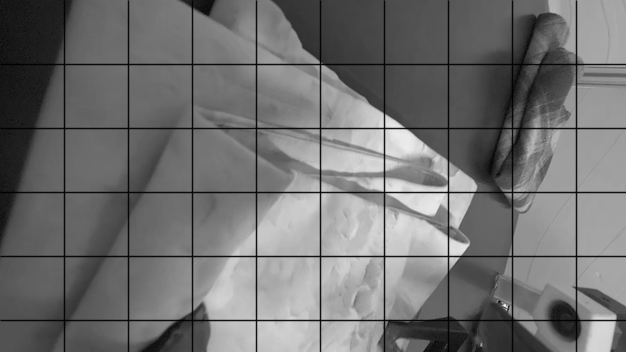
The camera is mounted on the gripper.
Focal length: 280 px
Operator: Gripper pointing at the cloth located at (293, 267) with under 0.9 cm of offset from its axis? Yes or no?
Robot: no
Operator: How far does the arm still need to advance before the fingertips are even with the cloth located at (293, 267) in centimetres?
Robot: 2.0
